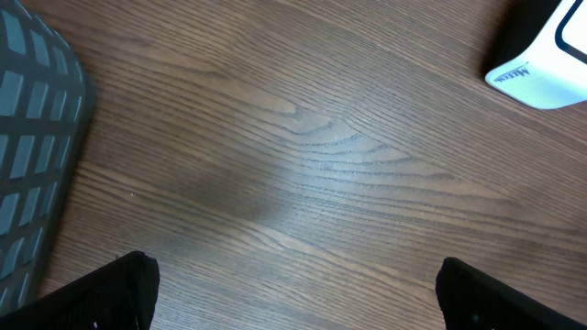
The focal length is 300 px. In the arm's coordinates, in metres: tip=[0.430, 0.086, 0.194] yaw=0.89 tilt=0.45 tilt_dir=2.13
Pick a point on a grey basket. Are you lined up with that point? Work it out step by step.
Grey basket: pixel (48, 94)
Going straight down, the gripper lands at: (262, 193)
Gap right in the image ≈ -0.138 m
Gap up in the image ≈ 0.075 m
Image right, in the arm's axes = (cos(yaw), sin(yaw)) = (cos(0.89), sin(0.89)) = (0.629, 0.777)
Image up, in the arm's axes = (-sin(yaw), cos(yaw)) = (-0.777, 0.629)
Move = gap right × image right + gap up × image up = -0.138 × (0.629, 0.777) + 0.075 × (-0.777, 0.629) = (-0.145, -0.060) m
Target = tip + move = (0.430, 0.086) + (-0.145, -0.060) = (0.285, 0.026) m
Length of the move = √((-0.145)² + (-0.060)²) = 0.157 m
Lined up (within 0.02 m)? 0.157 ≥ 0.02, so no
